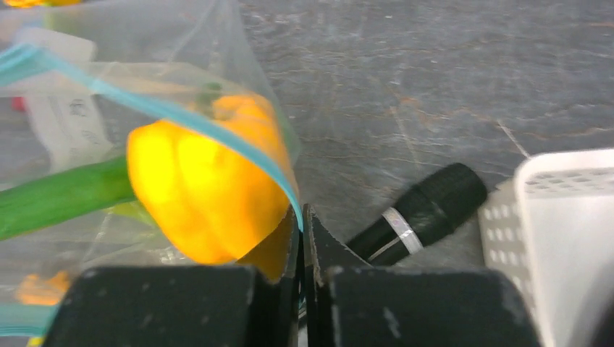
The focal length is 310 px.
The depth of the point at [541, 160] is 174 mm.
Looking at the point at [36, 249] and the point at [572, 233], the one further back is the point at [36, 249].
Of the two, the point at [177, 217] and the point at [126, 255], the one nearest the camera is the point at [177, 217].
The range from the camera to the point at [539, 232] is 240 mm.
In camera coordinates, the point at [400, 48] has a depth of 289 mm.
